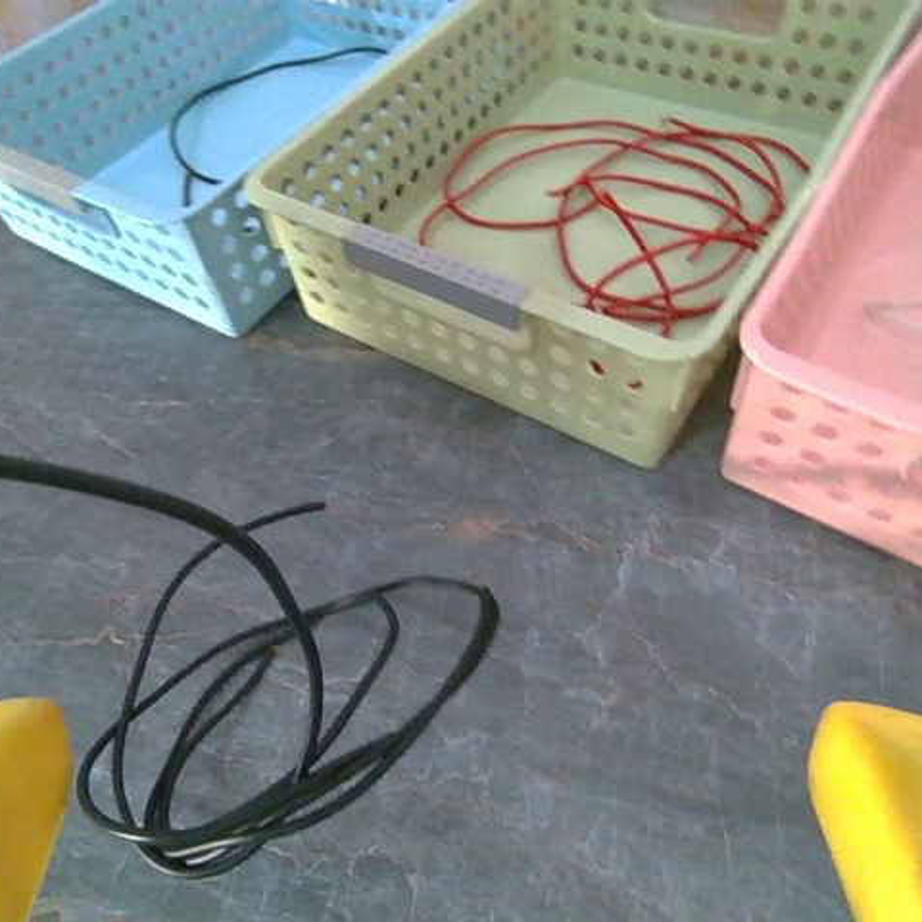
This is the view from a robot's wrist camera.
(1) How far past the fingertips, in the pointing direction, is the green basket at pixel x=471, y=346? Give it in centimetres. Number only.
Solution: 23.5
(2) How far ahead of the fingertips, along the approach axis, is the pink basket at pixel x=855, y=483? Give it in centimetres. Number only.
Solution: 16.2
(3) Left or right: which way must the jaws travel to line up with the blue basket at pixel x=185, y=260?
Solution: left
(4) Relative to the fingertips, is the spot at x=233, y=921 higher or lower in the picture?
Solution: lower
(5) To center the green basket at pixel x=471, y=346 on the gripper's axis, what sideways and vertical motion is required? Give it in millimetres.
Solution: 13 to the right and 25 down
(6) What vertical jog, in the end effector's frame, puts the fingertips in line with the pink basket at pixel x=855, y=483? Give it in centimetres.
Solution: 5.1 down
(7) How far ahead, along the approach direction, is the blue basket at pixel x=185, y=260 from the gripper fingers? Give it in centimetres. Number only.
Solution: 27.4
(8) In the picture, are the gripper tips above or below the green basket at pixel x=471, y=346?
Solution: below
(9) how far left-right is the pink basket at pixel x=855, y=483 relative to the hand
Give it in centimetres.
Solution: 14.5 to the right
